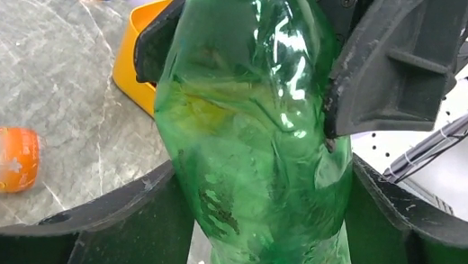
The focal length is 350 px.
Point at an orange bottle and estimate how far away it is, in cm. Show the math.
Pixel: (20, 147)
Edges: (19, 128), (19, 191)
Apparent size = 191 - 128 = 63 px
Real size: about 6.2 cm
Distance = focal length * real size / apparent size = 350 * 6.2 / 63 = 34.4 cm
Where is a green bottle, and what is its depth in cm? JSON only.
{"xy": [256, 48], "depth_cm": 7.5}
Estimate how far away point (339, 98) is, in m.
0.077
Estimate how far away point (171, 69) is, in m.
0.086
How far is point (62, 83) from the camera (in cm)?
48.8
